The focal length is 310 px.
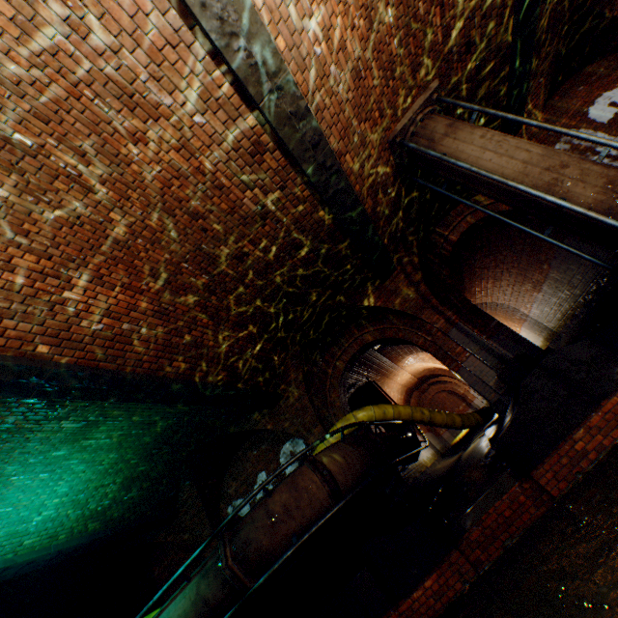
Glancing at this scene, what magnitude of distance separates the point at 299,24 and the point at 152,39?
1839 millimetres

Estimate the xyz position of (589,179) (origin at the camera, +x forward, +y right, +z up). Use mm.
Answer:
(4504, 4089, 1893)

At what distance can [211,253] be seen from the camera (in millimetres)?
5301

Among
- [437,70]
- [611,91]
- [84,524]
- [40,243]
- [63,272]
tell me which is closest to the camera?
[40,243]

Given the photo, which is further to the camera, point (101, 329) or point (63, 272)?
point (101, 329)

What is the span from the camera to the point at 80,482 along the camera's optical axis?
6707 mm

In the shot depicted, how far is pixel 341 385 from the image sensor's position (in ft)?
32.7

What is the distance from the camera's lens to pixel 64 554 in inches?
281

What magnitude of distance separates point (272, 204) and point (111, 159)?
234 centimetres

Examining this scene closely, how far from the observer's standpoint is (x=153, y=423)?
6.84 metres

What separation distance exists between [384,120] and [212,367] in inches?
239

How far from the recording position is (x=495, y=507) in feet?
18.2

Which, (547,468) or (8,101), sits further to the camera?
(547,468)

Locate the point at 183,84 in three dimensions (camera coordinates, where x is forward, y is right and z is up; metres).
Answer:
(3.47, -1.41, 2.52)

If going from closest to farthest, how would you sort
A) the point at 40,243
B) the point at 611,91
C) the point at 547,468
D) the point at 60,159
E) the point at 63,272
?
the point at 60,159 < the point at 40,243 < the point at 63,272 < the point at 547,468 < the point at 611,91

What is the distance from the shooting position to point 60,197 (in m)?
3.58

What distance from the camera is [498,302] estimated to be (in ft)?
58.7

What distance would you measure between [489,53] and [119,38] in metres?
6.84

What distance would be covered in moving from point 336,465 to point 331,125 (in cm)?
594

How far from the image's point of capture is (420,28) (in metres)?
5.17

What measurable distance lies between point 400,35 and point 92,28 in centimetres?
450

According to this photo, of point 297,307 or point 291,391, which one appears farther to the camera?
point 291,391

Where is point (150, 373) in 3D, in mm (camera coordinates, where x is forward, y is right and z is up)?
(5621, -2890, -1168)
